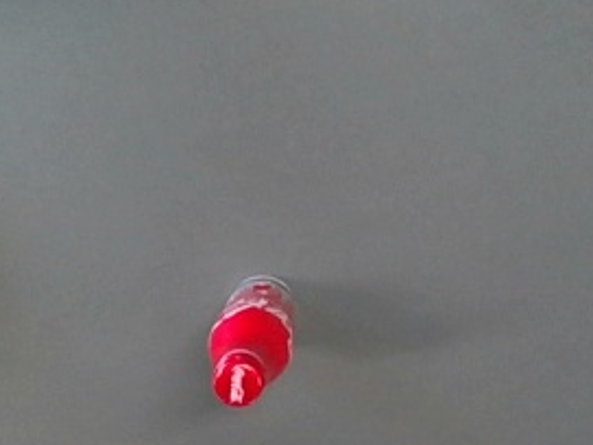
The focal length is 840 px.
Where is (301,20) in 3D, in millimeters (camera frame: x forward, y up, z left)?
(605, 137, -4)

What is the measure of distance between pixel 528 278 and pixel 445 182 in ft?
0.312

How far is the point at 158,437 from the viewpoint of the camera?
2.096ft

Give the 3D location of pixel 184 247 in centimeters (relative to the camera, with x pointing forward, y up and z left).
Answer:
(62.3, -2.0, 8.2)

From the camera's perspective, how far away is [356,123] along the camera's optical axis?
61.1cm

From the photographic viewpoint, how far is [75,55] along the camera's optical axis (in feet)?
2.004

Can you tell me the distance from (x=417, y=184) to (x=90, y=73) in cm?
24.3

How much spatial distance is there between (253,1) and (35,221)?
221 mm

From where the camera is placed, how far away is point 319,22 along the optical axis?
0.605m

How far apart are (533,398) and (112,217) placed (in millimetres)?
344

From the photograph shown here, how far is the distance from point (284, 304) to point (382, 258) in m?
0.084

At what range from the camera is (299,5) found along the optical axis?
0.604m

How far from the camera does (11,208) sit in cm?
62.3

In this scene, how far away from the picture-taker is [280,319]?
1.755 ft

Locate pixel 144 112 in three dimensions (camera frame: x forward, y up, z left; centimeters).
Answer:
(61.4, 7.6, 10.6)

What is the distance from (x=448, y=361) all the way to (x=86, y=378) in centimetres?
27.5

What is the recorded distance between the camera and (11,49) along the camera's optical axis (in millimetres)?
611

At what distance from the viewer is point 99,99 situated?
0.613 metres
